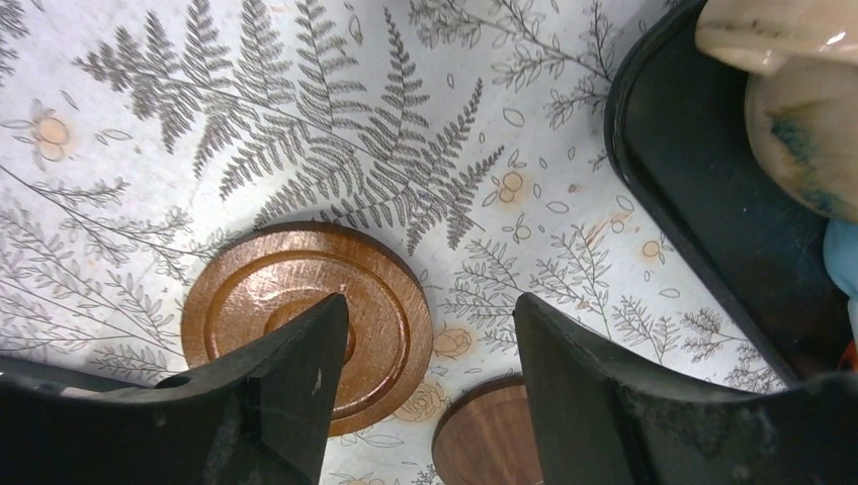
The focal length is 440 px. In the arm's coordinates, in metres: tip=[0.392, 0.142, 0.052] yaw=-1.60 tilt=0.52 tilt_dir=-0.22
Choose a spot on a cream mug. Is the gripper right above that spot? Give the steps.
Cream mug: pixel (787, 39)
Going straight down, the gripper lands at: (419, 248)
Error right in the image ≈ 0.095 m
Error up in the image ≈ 0.080 m
Image right, in the arm's axes = (cos(yaw), sin(yaw)) = (cos(-1.60), sin(-1.60)) = (-0.029, -1.000)
Image up, in the arm's axes = (-sin(yaw), cos(yaw)) = (1.000, -0.029)
Move = error right × image right + error up × image up = 0.095 × (-0.029, -1.000) + 0.080 × (1.000, -0.029) = (0.077, -0.097) m
Target = tip + move = (0.392, 0.142) + (0.077, -0.097) = (0.469, 0.045) m
Length of the move = √(0.077² + (-0.097)²) = 0.124 m
Lined up (within 0.02 m)? 0.124 ≥ 0.02, so no
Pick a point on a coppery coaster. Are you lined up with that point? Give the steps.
Coppery coaster: pixel (311, 260)
Going straight down, the gripper lands at: (419, 248)
Error right in the image ≈ -0.046 m
Error up in the image ≈ 0.000 m
Image right, in the arm's axes = (cos(yaw), sin(yaw)) = (cos(-1.60), sin(-1.60)) = (-0.029, -1.000)
Image up, in the arm's axes = (-sin(yaw), cos(yaw)) = (1.000, -0.029)
Move = error right × image right + error up × image up = -0.046 × (-0.029, -1.000) + 0.000 × (1.000, -0.029) = (0.001, 0.046) m
Target = tip + move = (0.392, 0.142) + (0.001, 0.046) = (0.393, 0.188) m
Length of the move = √(0.001² + 0.046²) = 0.046 m
Lined up (within 0.02 m)? 0.046 ≥ 0.02, so no
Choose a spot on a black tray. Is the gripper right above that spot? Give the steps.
Black tray: pixel (743, 232)
Going straight down, the gripper lands at: (419, 248)
Error right in the image ≈ 0.157 m
Error up in the image ≈ 0.001 m
Image right, in the arm's axes = (cos(yaw), sin(yaw)) = (cos(-1.60), sin(-1.60)) = (-0.029, -1.000)
Image up, in the arm's axes = (-sin(yaw), cos(yaw)) = (1.000, -0.029)
Move = error right × image right + error up × image up = 0.157 × (-0.029, -1.000) + 0.001 × (1.000, -0.029) = (-0.004, -0.157) m
Target = tip + move = (0.392, 0.142) + (-0.004, -0.157) = (0.388, -0.015) m
Length of the move = √((-0.004)² + (-0.157)²) = 0.157 m
Lined up (within 0.02 m)? 0.157 ≥ 0.02, so no
